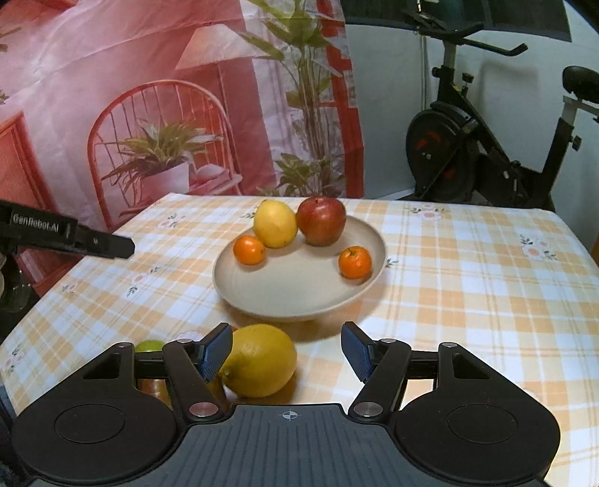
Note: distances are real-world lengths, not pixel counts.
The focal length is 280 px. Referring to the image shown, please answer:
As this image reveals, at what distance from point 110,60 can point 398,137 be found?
1382mm

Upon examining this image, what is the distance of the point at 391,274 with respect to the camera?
291mm

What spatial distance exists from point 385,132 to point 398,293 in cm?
131.8

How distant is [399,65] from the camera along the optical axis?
112.1cm

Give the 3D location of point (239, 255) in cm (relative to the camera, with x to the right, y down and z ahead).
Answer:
(-5.7, -0.8, 33.3)

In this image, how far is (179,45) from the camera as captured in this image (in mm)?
526

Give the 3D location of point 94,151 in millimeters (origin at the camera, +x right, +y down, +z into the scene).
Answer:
(-488, -282, 546)

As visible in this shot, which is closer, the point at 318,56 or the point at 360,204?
the point at 360,204

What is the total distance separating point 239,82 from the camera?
2.181ft

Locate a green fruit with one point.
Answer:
[149,345]

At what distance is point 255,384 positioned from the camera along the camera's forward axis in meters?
0.170

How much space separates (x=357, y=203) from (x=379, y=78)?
1.132 metres

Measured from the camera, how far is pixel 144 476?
3.4 cm

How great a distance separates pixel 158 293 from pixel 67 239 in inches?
8.28

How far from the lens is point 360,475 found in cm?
3.8

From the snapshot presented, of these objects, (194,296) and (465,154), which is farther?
(465,154)

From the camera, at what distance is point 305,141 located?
2.819 feet

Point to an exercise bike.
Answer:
(486, 149)

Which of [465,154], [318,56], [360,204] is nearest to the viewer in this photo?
[360,204]
